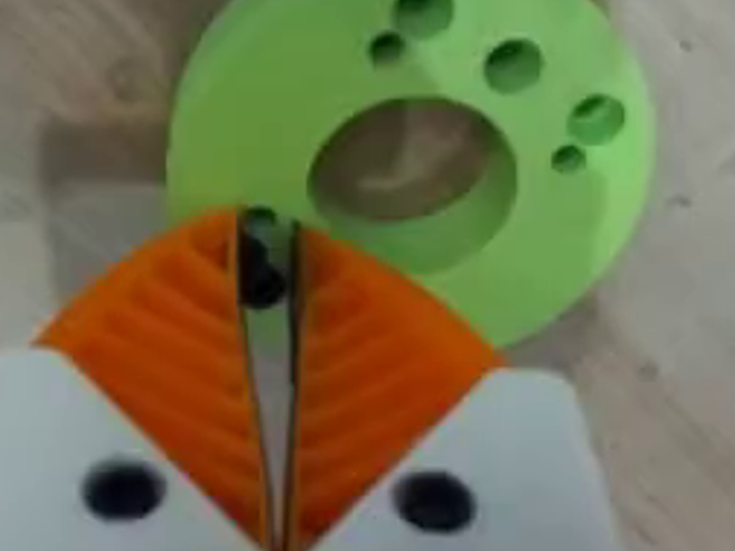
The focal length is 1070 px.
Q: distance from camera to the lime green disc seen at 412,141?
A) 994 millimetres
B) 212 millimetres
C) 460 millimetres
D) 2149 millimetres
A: B
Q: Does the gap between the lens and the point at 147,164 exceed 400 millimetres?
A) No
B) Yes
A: A
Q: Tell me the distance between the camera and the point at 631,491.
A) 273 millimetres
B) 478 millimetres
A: A
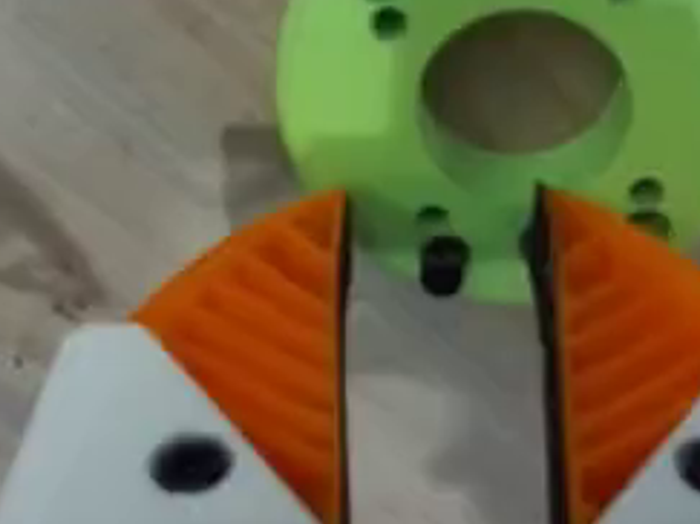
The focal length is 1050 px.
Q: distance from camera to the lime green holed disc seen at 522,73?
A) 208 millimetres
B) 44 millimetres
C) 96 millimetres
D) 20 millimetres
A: A
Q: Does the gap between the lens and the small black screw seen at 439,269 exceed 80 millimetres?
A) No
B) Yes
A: B
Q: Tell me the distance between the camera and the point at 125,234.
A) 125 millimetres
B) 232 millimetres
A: B
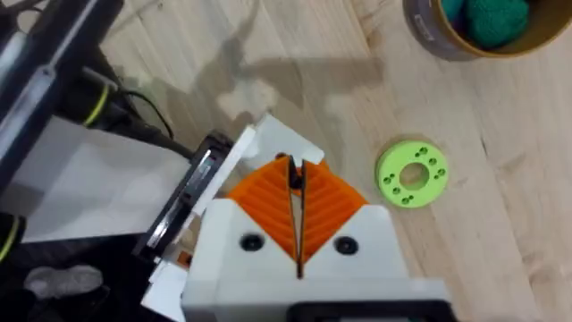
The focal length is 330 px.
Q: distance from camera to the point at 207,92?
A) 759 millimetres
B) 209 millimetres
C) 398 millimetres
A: C
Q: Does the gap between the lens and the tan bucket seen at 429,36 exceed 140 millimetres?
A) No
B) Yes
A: B
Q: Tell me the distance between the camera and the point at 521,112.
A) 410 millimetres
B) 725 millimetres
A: A
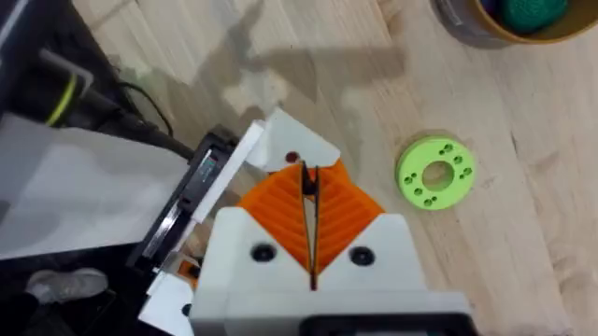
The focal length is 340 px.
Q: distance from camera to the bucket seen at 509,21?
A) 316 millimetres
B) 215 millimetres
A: A
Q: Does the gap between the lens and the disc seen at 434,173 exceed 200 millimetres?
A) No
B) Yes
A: B
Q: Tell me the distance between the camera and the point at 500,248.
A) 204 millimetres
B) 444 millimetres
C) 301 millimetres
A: B
